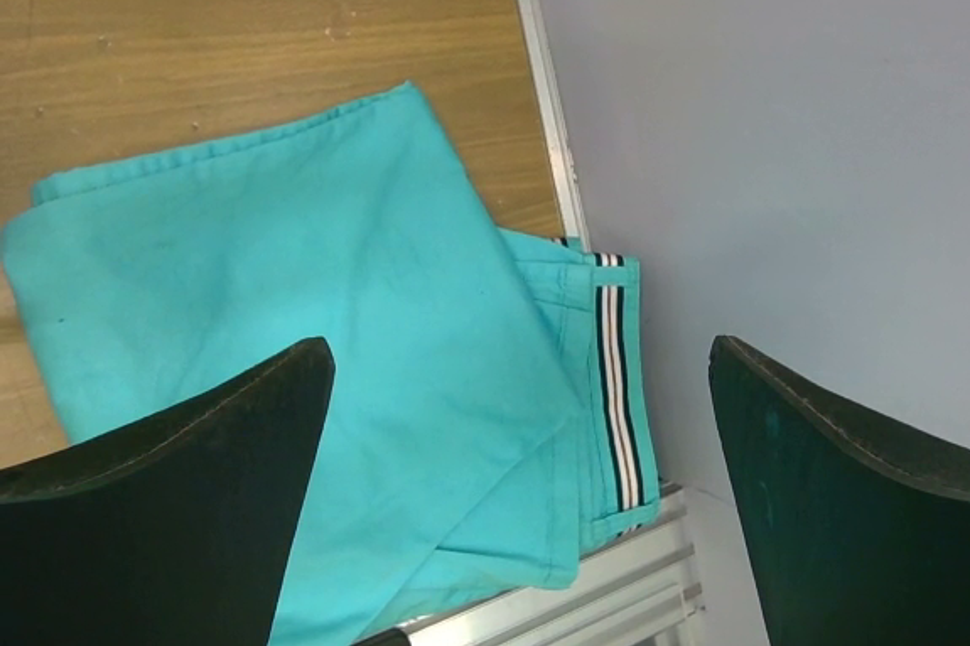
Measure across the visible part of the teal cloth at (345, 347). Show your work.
Actual size ≈ 28.7 cm
Opposite edges: (275, 129), (431, 612)
Apparent size = √((431 − 275)² + (612 − 129)²) = 508 px
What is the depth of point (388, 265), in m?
0.379
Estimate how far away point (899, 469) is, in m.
0.074
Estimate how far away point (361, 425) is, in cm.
36.6
